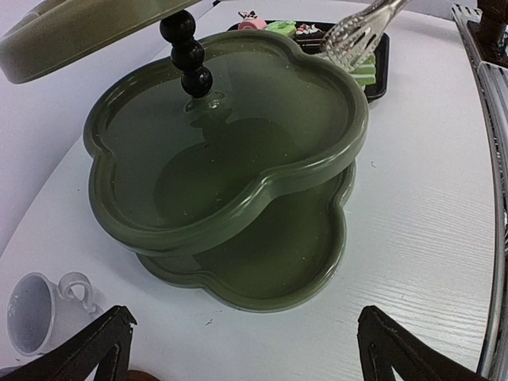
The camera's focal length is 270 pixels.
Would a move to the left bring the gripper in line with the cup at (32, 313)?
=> yes
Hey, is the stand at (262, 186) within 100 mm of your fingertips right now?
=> yes
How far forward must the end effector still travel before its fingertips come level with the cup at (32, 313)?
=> Around 6.7 cm forward.
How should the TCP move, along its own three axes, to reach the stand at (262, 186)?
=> Move 0.9 cm right, 2.4 cm up and 7.2 cm forward.
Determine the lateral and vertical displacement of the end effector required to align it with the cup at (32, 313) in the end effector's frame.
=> In the gripper's frame, pointing the fingers straight at the cup at (32, 313) calls for a shift of 23.6 cm left and 12.9 cm down.
